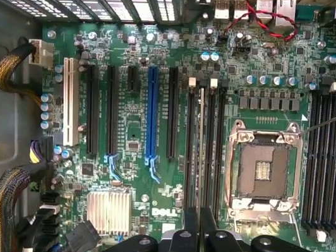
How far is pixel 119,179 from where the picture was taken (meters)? Depth: 0.248 meters.
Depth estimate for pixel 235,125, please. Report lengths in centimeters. Its depth is about 25.1 centimeters.
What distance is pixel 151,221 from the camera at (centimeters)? 26.6 centimeters.
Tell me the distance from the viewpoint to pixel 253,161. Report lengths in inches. The depth is 9.9 inches.
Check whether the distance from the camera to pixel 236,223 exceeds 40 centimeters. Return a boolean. False
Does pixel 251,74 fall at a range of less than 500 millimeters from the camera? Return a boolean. True
